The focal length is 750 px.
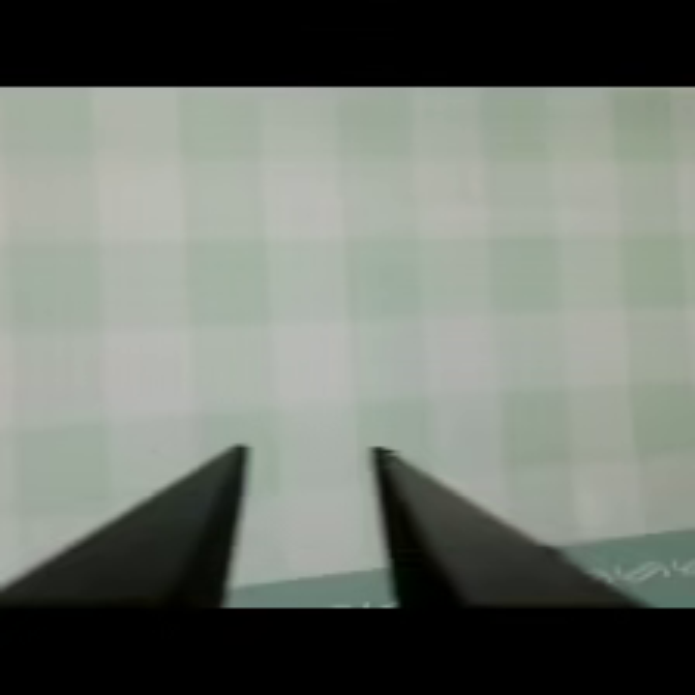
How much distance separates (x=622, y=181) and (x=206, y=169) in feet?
0.719

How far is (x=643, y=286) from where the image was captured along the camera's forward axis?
0.397 m

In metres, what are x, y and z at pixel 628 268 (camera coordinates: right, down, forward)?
(0.161, -0.048, 0.395)

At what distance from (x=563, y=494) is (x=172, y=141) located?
259mm

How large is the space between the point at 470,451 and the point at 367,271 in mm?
102

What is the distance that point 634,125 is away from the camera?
1.309 ft

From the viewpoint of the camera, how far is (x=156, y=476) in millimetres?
334

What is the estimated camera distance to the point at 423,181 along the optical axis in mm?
371

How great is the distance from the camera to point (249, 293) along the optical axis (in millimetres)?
349

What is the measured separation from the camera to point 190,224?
344 mm

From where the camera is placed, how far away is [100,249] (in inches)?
13.14

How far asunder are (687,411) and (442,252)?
160mm

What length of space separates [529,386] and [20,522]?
0.249 metres

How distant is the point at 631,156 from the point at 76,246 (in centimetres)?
28.8

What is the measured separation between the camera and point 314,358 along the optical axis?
0.355 m

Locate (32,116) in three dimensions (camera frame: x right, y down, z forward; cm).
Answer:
(-12.9, -10.8, 33.0)

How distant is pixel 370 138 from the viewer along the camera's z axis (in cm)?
36.6

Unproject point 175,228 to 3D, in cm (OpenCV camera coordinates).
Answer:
(-6.8, -6.0, 34.2)
